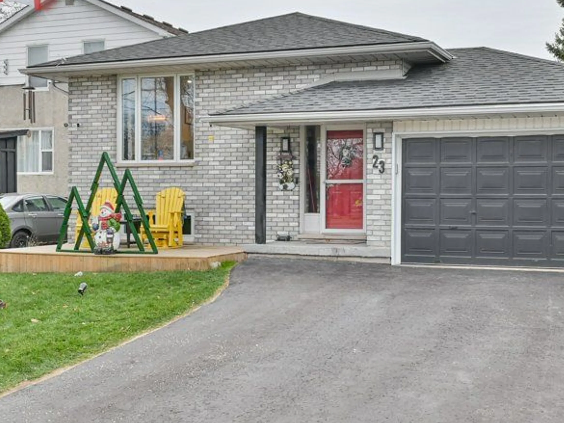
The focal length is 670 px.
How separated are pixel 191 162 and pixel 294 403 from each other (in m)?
8.06

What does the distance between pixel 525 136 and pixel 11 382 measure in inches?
285

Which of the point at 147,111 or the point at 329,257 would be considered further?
the point at 147,111

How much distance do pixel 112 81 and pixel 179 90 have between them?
1381mm

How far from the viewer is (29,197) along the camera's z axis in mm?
15331

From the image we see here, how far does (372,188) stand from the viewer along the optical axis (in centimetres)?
1043

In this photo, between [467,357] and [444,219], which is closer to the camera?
[467,357]

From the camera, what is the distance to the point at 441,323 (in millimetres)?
6955

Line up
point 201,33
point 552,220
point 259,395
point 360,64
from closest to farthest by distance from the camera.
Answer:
point 259,395
point 552,220
point 360,64
point 201,33

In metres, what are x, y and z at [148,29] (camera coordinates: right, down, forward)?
(-4.19, -5.78, 21.63)

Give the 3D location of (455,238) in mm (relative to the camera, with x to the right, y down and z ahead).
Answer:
(2632, 409, 9981)

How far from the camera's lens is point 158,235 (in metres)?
11.8

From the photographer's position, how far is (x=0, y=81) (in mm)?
23361

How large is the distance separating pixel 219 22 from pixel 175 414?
91.9ft

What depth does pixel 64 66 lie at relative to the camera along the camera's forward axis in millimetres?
12899

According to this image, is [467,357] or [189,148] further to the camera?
[189,148]

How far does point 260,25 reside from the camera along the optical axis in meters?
13.7

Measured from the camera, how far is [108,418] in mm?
4829

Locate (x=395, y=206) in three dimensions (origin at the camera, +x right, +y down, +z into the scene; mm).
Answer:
(1750, -77, 10229)

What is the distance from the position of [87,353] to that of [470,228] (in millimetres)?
5777

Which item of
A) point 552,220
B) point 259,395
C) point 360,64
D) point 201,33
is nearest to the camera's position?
point 259,395

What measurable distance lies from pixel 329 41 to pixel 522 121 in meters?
3.77

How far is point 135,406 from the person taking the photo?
504cm
